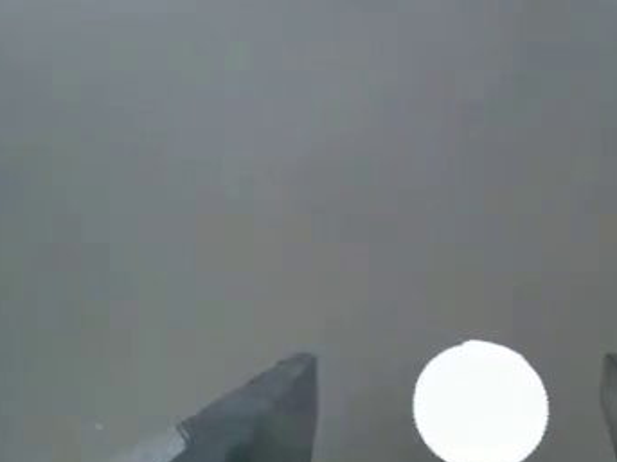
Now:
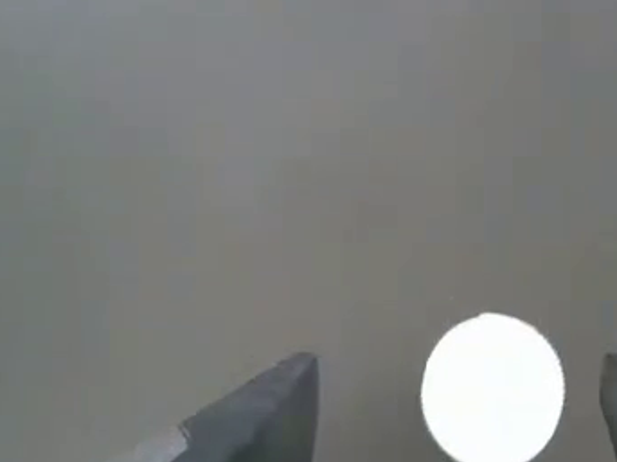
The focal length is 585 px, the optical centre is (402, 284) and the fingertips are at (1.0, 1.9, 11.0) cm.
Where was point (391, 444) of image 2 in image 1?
[387, 446]
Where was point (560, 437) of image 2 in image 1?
[552, 439]
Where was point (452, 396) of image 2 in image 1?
[443, 401]
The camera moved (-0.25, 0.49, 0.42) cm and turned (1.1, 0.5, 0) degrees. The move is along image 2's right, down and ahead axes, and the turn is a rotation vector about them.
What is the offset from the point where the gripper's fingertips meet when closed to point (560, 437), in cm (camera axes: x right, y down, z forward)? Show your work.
In image 1: (552, 439)
Lens distortion: small, but the parallax is too slight for a reliable depth
Depth ~ 17.0 cm
Right of the camera = (x - centre x) * depth / focal length = (560 - 402) * 17.0 / 585 = 4.6 cm
Down from the camera = (y - centre y) * depth / focal length = (437 - 284) * 17.0 / 585 = 4.4 cm
Offset = (right, down, depth) - fingertips = (4.6, 4.4, 17.0) - (1.0, 1.9, 11.0) = (3.6, 2.5, 6.0) cm
Between the fingers? no
